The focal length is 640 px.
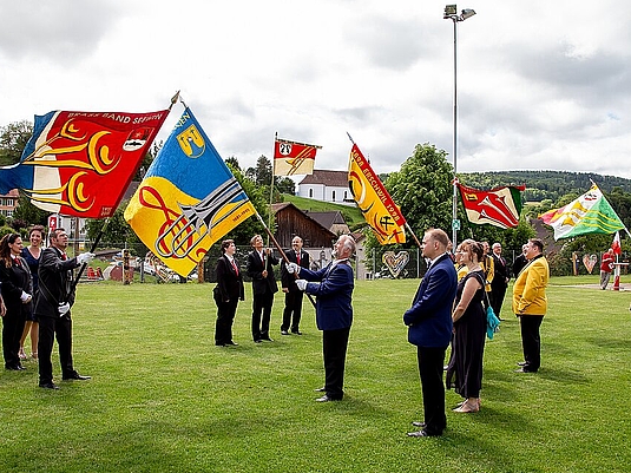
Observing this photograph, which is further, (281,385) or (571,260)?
(571,260)

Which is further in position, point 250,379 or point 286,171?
point 286,171

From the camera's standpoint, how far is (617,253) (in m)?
28.9

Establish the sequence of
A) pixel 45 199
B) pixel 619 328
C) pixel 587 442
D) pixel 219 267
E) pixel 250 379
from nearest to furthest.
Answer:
1. pixel 587 442
2. pixel 45 199
3. pixel 250 379
4. pixel 219 267
5. pixel 619 328

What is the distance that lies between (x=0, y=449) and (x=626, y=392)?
7.79 m

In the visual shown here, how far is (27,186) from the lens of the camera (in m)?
7.87

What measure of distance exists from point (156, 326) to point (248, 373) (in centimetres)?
591

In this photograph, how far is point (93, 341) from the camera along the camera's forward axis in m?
12.7

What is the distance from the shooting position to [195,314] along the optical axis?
17695mm

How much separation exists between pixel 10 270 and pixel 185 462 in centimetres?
544

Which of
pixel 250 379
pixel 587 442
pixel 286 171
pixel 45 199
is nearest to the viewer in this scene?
pixel 587 442

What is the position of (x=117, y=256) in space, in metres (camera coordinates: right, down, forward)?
(-9.96, 1.01, 32.28)

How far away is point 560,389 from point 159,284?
24.0 meters

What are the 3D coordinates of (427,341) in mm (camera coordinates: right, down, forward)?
(1170, 1096, 6679)

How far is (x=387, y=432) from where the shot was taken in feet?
22.4

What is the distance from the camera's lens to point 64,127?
26.6ft

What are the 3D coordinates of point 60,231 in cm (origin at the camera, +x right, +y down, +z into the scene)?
(-338, -6, 851)

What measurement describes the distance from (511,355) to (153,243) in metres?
6.84

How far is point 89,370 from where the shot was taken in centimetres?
980

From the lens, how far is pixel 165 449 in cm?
622

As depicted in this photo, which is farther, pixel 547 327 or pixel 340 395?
pixel 547 327

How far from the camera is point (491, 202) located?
1922 cm

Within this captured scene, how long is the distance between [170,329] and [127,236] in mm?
39467
